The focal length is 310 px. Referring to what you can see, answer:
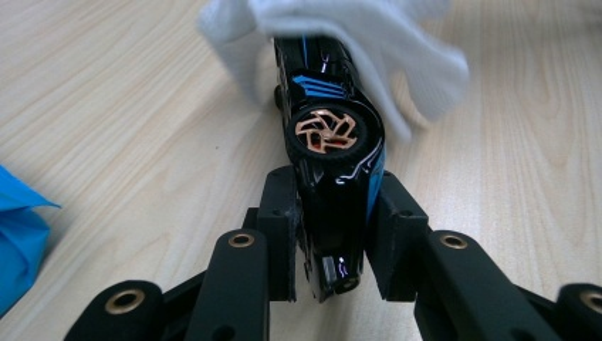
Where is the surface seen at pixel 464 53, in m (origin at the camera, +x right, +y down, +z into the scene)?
(0.116, -0.083, 0.217)

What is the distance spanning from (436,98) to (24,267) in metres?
0.192

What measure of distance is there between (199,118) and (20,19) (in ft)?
0.711

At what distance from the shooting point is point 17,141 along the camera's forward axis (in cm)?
17.3

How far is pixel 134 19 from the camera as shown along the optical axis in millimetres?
256

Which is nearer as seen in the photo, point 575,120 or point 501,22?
point 575,120

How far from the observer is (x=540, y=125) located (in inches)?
6.81

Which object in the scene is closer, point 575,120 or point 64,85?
point 575,120

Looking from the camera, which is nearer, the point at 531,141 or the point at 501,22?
the point at 531,141

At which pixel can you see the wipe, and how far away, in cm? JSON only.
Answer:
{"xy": [355, 34], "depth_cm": 10.8}

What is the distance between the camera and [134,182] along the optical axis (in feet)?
0.506

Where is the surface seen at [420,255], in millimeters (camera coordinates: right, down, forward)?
(27, 19, 70)

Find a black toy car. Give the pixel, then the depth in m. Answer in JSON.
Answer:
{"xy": [334, 158], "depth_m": 0.073}

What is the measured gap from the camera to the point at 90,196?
14.9 cm

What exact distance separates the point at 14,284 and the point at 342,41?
0.152 m

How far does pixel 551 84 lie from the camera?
0.194 m

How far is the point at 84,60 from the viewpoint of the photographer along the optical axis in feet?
0.725

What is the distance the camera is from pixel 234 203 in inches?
5.73

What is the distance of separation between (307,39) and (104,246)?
121 millimetres
